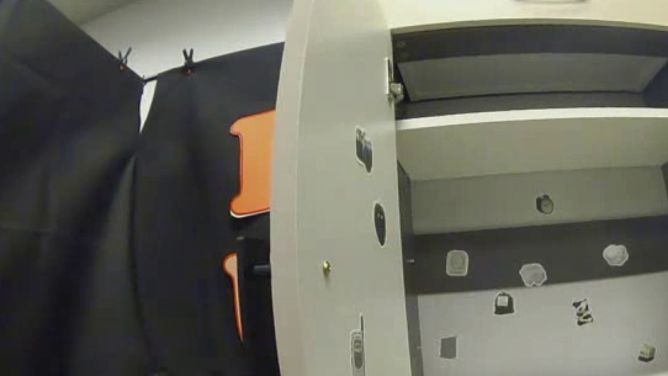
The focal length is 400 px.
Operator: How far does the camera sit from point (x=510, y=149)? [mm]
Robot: 543 millimeters
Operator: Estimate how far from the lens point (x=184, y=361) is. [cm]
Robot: 81.2 centimeters
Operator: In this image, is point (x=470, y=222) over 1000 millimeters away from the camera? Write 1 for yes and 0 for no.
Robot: 0
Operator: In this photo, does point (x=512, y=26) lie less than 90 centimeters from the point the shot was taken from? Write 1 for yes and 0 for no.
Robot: 1
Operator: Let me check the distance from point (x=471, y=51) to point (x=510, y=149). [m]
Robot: 0.200 meters
